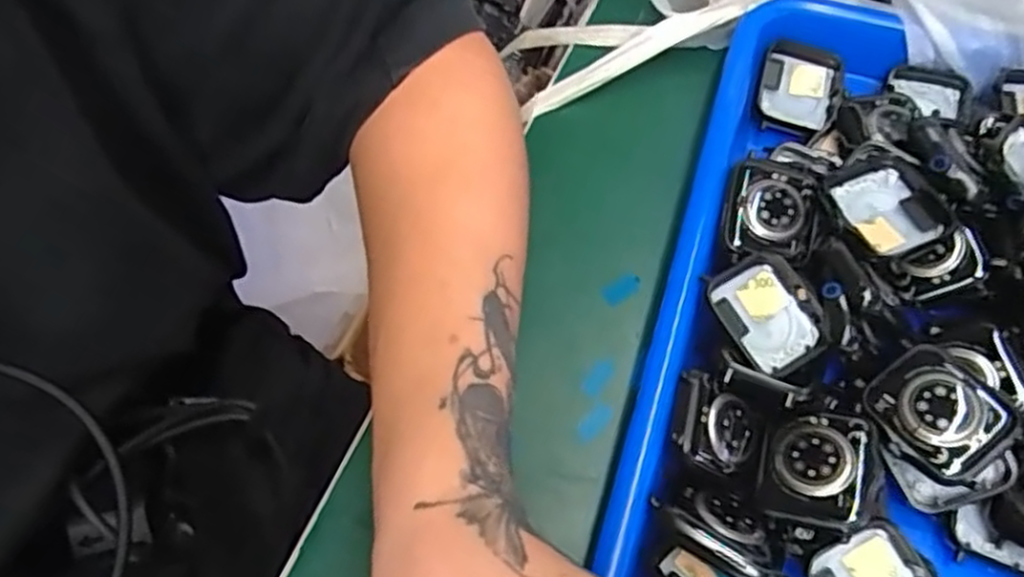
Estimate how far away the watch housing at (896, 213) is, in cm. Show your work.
Edge pixels: (856, 162), (921, 247)
Physical size ≈ 4.1 cm
Size in the image = √((921 − 856)² + (247 − 162)²) = 107 px
Focal length ≈ 740 px
Distance = focal length × physical size ÷ size in the image = 740 × 4.1 ÷ 107 = 28.4 cm
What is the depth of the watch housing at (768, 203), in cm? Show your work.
Edge pixels: (788, 164), (788, 259)
Physical size ≈ 3.7 cm
Size in the image = 259 − 164 = 95 px
Distance = focal length × physical size ÷ size in the image = 740 × 3.7 ÷ 95 = 28.8 cm
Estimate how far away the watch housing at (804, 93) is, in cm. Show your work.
Edge pixels: (811, 46), (787, 128)
Physical size ≈ 3.9 cm
Size in the image = √((811 − 787)² + (128 − 46)²) = 85 px
Distance = focal length × physical size ÷ size in the image = 740 × 3.9 ÷ 85 = 34.0 cm
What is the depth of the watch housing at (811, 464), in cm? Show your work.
Edge pixels: (758, 470), (882, 470)
Physical size ≈ 4.3 cm
Size in the image = 882 − 758 = 124 px
Distance = focal length × physical size ÷ size in the image = 740 × 4.3 ÷ 124 = 25.7 cm
